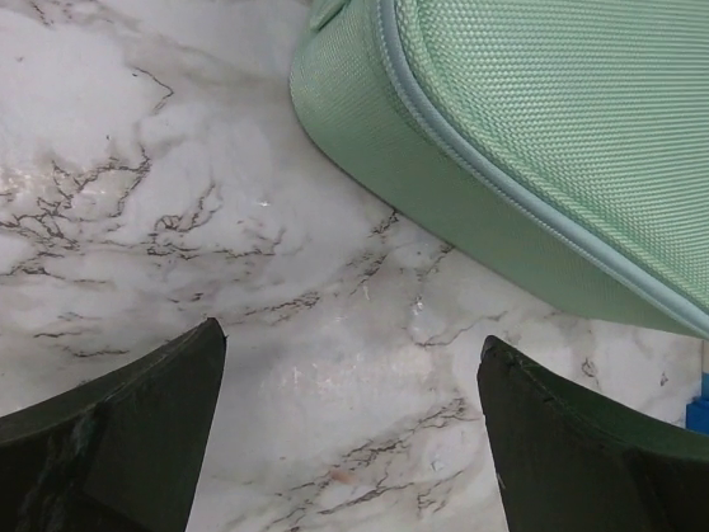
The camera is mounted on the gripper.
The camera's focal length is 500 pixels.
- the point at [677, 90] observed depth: 14.7 centimetres
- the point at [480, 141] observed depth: 11.8 centimetres
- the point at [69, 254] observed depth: 17.2 centimetres
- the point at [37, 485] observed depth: 7.2 centimetres
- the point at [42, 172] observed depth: 16.8 centimetres
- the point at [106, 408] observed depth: 9.1 centimetres
